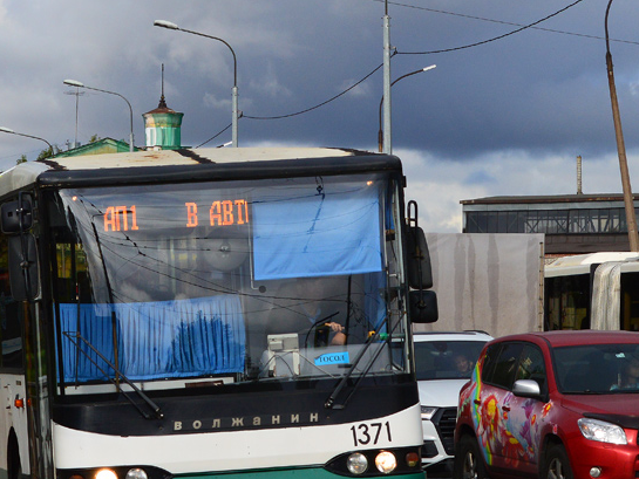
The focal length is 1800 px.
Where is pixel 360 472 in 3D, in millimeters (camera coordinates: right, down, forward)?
(252, 1447, 11268)

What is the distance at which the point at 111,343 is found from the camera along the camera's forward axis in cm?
1111

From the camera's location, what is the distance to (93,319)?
11135 millimetres

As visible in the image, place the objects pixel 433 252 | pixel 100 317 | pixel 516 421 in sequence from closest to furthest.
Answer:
pixel 100 317
pixel 516 421
pixel 433 252

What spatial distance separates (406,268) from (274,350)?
3.34 ft

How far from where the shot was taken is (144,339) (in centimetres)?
1112

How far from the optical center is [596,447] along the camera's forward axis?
1513cm

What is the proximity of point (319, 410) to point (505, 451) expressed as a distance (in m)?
5.77

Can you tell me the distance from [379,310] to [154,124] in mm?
36601

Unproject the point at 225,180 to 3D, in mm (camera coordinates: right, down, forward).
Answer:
(-601, -376, 11519)

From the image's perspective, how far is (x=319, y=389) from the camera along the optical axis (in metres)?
11.3

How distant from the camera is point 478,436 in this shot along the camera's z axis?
680 inches

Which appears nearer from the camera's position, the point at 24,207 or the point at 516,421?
the point at 24,207

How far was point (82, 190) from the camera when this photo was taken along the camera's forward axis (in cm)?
1142

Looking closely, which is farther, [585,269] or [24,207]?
[585,269]

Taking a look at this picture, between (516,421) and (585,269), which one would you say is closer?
(516,421)

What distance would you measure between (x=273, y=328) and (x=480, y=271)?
2131 centimetres

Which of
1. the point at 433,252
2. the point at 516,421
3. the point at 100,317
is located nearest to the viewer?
the point at 100,317

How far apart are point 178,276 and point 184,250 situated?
19cm

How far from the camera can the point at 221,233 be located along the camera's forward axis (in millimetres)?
11383

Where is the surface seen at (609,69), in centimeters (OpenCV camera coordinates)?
(739, -435, 4634)

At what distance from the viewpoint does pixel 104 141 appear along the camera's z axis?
13.8 m

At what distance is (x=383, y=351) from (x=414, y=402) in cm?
38
